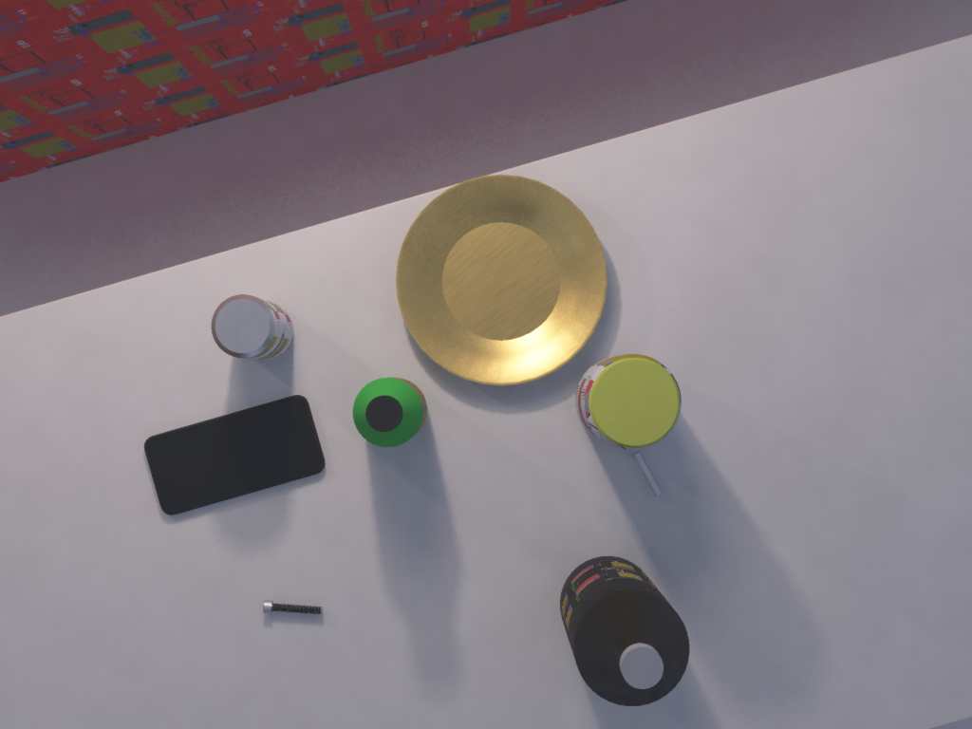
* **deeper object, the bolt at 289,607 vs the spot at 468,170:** spot at 468,170
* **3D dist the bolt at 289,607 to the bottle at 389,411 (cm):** 25
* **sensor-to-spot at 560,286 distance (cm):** 141
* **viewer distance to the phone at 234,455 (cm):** 140
